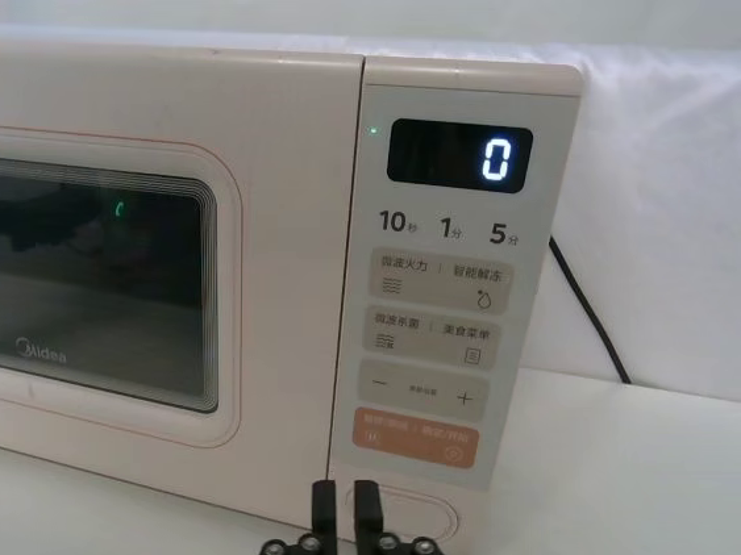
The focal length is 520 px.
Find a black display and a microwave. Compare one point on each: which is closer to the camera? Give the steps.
Black display: pixel (432, 151), depth ≈ 20.2 cm
Microwave: pixel (224, 276), depth ≈ 25.0 cm
Compare the depths: 20.2 < 25.0
Closer to the camera: black display
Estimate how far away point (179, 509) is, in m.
0.32
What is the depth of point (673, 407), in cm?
48.1
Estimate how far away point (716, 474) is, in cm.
38.9
